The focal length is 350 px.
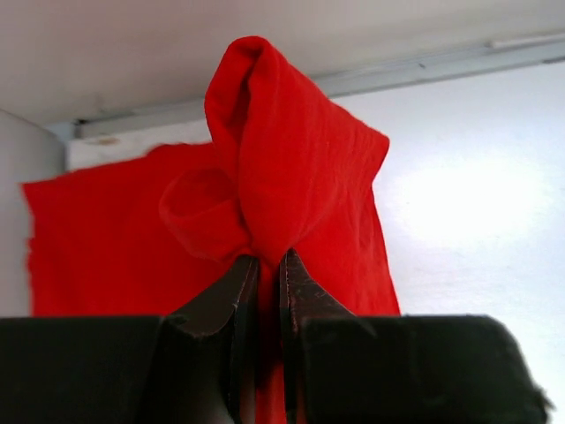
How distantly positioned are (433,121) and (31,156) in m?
0.53

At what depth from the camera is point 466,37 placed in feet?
1.26

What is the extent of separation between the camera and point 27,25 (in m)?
0.30

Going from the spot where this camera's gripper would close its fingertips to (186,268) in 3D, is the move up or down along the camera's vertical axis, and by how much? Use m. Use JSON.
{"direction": "down", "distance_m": 0.038}

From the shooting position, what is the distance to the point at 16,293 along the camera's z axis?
418mm

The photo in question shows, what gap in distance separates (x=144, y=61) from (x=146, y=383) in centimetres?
41.3

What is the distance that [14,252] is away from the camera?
1.397 feet

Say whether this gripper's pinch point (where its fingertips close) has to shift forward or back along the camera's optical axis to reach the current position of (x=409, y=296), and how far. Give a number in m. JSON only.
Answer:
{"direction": "forward", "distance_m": 0.224}

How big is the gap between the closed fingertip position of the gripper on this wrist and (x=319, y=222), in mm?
32

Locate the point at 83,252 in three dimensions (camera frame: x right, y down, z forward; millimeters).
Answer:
(-224, 39, 381)

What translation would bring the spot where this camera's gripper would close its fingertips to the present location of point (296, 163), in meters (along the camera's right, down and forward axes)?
(0.011, -0.039, 0.001)

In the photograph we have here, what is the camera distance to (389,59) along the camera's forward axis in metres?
0.41

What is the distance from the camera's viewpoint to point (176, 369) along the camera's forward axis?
1.56 inches

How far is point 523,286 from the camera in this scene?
358mm

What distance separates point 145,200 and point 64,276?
0.402 feet

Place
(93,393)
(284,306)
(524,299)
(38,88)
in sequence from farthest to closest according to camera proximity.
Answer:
(38,88) → (524,299) → (284,306) → (93,393)

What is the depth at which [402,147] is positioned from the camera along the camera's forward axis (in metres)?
0.40

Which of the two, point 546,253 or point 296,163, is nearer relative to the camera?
point 296,163

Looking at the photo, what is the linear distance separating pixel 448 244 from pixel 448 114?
0.15 metres

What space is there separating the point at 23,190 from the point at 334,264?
0.39 meters

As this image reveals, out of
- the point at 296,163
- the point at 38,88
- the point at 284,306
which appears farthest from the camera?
the point at 38,88

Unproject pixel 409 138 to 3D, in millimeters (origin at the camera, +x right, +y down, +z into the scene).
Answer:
(143, -91, 397)

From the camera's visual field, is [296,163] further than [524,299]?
No

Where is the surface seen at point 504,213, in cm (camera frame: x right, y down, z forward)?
(23.7, -0.4, 37.0)

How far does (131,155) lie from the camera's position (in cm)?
44.5

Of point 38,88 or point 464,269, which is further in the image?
point 38,88

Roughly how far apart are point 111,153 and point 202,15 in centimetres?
22.9
